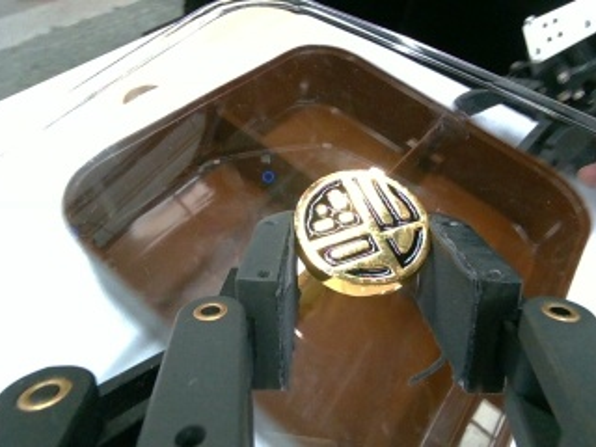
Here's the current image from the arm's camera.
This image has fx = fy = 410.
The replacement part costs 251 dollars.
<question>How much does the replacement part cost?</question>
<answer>The replacement part costs 251 dollars.</answer>
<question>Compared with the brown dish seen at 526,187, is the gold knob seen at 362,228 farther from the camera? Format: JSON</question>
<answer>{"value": false}</answer>
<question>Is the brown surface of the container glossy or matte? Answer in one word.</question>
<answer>Glossy</answer>
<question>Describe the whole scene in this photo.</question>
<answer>Two dark gripper fingers hold a round, shiny gold knob with dark markings over a transparent brown dish with rounded corners. The dish sits on a white surface, and some mechanical parts are visible at the upper right.</answer>
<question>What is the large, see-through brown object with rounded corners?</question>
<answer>A glass dish</answer>
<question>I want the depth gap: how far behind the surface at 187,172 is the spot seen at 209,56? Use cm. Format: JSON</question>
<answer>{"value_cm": 10.2}</answer>
